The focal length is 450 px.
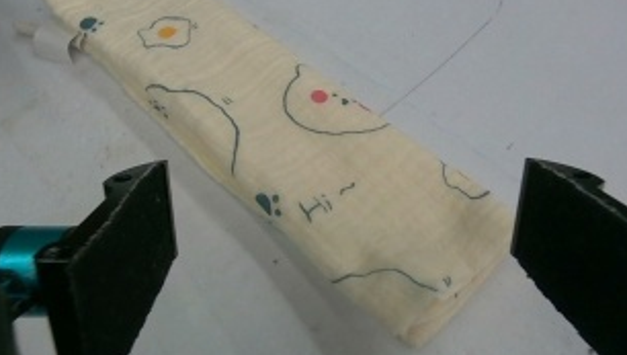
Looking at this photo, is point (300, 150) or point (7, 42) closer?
point (300, 150)

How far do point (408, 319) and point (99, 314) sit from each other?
0.10 metres

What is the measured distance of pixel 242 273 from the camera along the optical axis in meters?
0.19

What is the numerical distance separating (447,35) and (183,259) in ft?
0.60

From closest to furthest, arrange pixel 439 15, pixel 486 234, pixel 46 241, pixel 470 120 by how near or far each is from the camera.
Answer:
pixel 46 241 → pixel 486 234 → pixel 470 120 → pixel 439 15

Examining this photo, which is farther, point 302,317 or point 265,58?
point 265,58

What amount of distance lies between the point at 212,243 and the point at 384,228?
0.250 ft

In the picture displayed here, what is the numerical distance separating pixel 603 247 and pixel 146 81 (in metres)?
0.20

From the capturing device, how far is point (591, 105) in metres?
0.22

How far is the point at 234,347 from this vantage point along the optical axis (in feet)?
0.57

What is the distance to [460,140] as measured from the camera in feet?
0.70

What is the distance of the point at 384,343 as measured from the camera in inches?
6.67

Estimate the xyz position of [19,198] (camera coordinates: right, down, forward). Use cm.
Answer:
(-14.7, 1.0, 21.6)

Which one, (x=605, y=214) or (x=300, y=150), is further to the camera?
(x=300, y=150)

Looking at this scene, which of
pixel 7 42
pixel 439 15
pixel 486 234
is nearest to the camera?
pixel 486 234

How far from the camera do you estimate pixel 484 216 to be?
17.1 centimetres

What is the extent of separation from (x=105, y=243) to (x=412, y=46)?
8.31 inches

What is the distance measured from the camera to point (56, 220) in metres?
0.21

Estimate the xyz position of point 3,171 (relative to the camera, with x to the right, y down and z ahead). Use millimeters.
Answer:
(-162, -3, 225)

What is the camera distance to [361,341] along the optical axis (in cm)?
17.1

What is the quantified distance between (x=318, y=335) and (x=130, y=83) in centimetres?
16.0

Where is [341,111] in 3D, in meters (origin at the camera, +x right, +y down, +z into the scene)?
(0.012, -0.029, 0.199)

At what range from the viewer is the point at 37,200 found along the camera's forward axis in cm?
21.5
